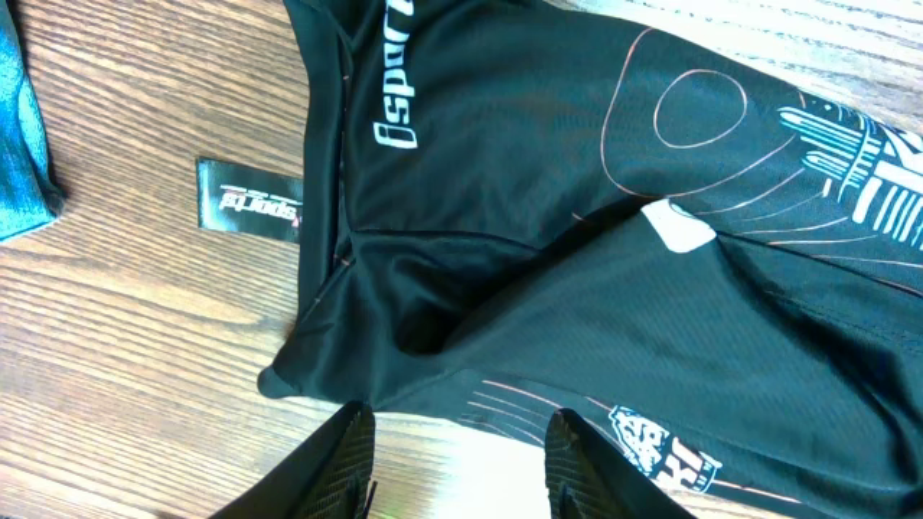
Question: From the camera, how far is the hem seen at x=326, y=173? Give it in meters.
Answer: Looks like 0.176 m.

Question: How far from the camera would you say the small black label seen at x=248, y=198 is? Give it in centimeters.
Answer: I'd estimate 19.1 cm.

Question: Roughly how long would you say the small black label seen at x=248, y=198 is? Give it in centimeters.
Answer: Maybe 4.5 cm.

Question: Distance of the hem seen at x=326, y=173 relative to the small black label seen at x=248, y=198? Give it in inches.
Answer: Approximately 1.6 in.

